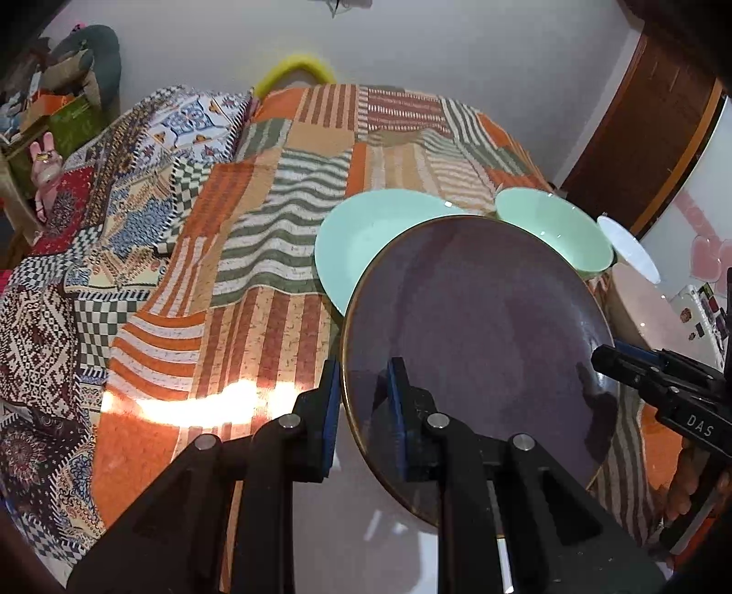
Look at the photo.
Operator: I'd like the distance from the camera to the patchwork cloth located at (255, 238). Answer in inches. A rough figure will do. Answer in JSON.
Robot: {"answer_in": 9}
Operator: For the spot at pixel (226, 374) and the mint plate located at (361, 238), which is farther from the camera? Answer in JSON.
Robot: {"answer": "mint plate located at (361, 238)"}
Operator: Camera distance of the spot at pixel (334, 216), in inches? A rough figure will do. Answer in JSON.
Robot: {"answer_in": 9}
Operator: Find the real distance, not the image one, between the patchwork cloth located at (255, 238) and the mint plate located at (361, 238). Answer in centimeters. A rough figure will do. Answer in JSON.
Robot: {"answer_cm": 10}
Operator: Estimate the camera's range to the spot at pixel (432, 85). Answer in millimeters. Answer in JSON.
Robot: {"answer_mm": 1137}
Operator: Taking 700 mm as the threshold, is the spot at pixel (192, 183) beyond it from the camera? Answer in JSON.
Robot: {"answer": false}
